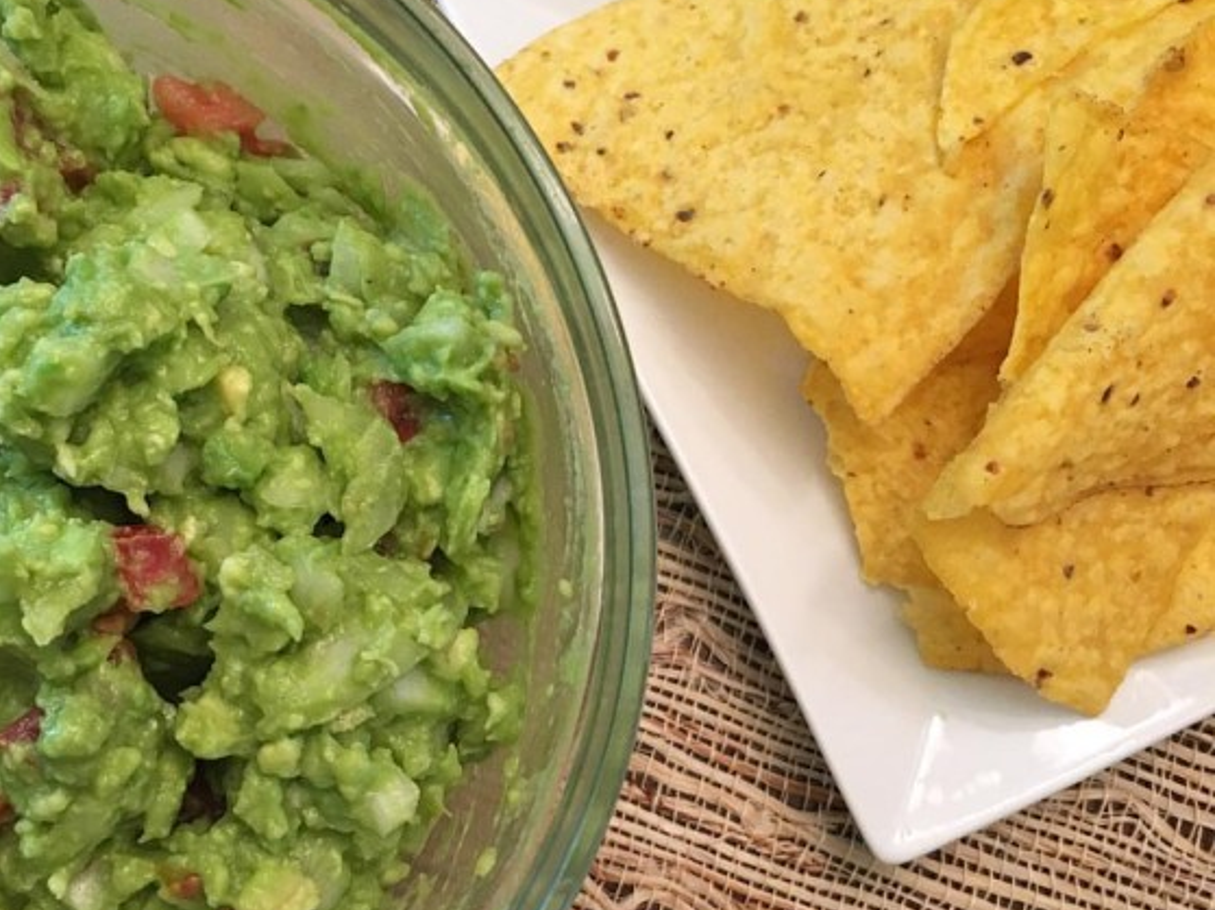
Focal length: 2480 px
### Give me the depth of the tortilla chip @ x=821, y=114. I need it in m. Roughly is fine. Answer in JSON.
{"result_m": 0.31}

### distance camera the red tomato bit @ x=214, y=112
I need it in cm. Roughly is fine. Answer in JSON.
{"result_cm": 28}

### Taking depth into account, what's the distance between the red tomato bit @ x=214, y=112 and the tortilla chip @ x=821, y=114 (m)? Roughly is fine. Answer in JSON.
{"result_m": 0.08}

